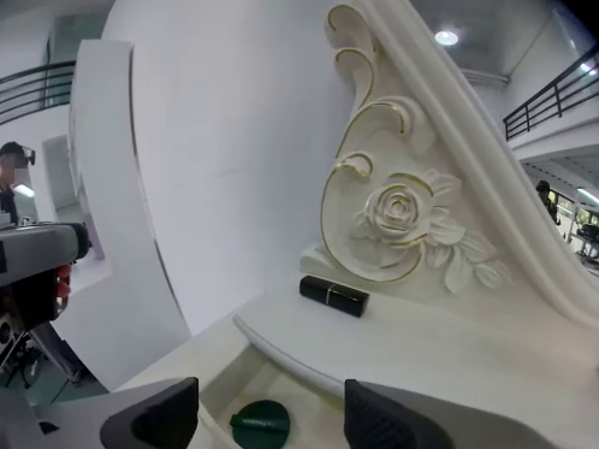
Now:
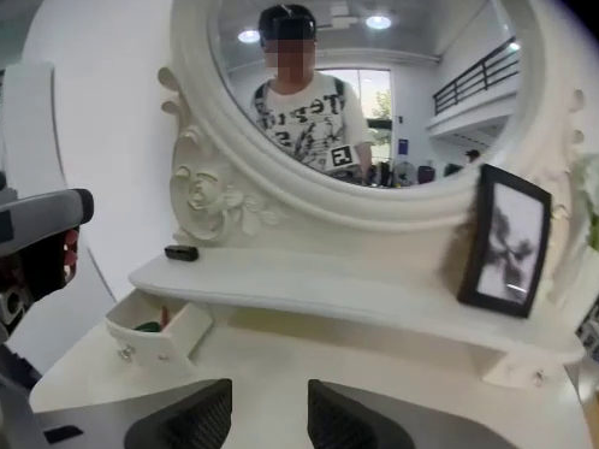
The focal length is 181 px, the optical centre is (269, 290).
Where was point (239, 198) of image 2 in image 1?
[458, 233]
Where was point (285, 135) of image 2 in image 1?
hidden
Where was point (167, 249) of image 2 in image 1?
[307, 284]
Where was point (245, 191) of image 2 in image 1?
[467, 227]
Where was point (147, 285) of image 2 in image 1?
[291, 359]
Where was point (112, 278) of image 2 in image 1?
[176, 278]
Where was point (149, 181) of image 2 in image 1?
[262, 172]
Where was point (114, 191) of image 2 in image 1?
[202, 182]
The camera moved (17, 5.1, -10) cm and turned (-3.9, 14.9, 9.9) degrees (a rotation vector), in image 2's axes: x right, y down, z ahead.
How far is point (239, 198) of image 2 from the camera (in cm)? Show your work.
Same point in image 1: (458, 233)
Lens distortion: too large to triangulate
Estimated depth ~ 25.4 cm
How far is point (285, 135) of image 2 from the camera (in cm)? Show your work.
Same point in image 1: hidden, so can't triangulate
Estimated depth ~ 82.9 cm
